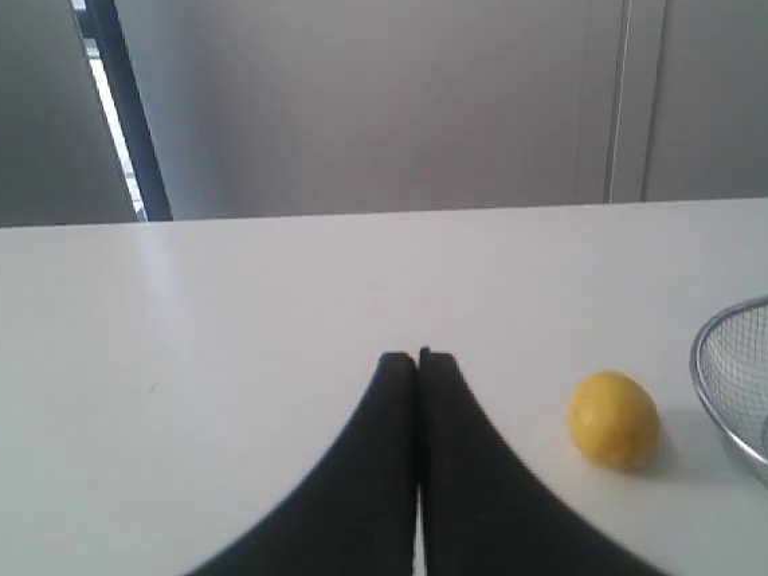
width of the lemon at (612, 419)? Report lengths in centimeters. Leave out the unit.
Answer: 5.5
